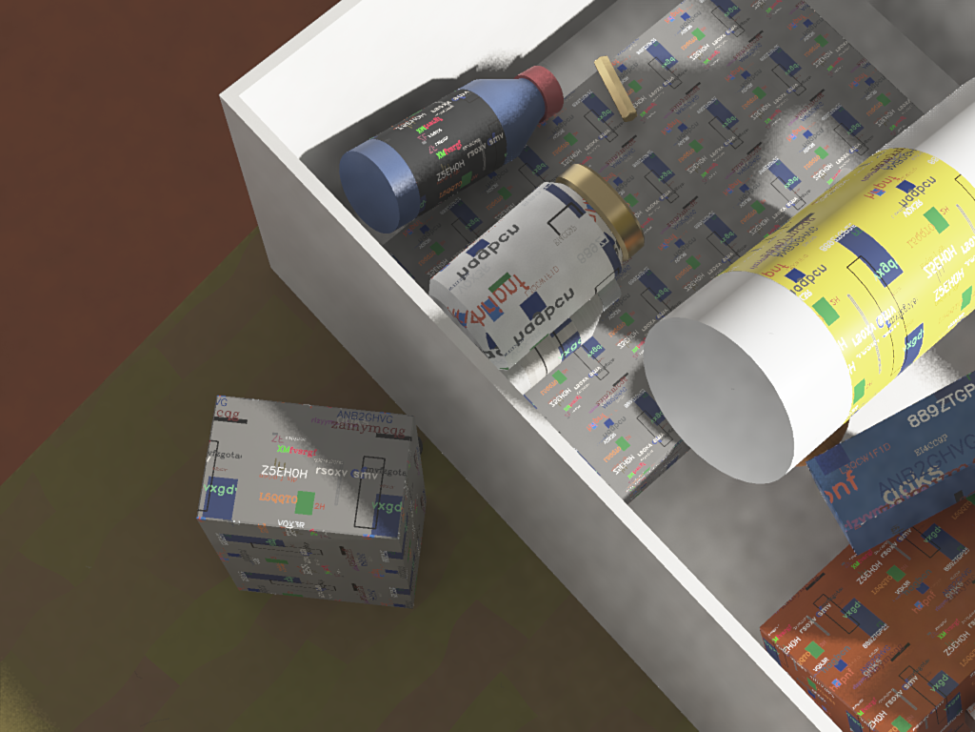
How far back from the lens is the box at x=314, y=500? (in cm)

About 90.6 cm.

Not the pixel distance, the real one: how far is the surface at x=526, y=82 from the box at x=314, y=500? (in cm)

Roughly 29.0 cm.

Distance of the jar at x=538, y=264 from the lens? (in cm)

94.0 cm.

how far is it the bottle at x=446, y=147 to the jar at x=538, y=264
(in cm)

About 10.6 cm apart.

